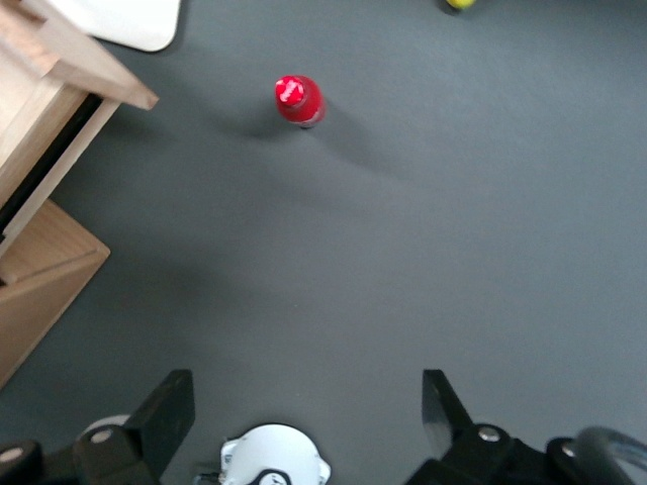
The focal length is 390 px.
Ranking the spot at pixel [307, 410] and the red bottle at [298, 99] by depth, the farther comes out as the spot at pixel [307, 410].
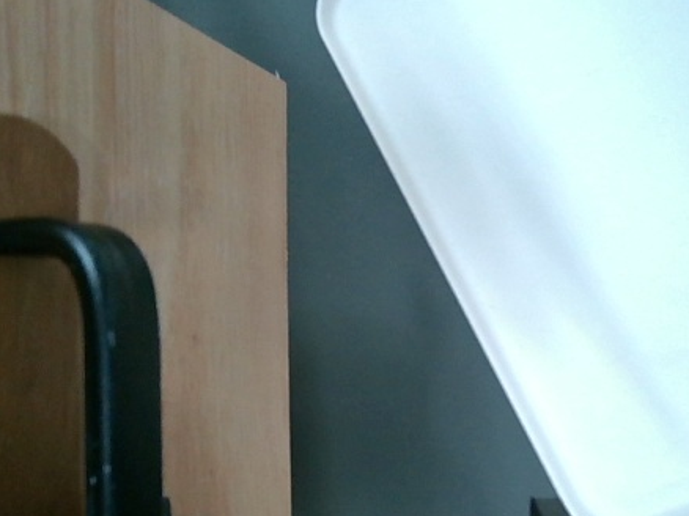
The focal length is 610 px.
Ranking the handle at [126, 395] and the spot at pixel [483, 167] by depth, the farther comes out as the spot at pixel [483, 167].
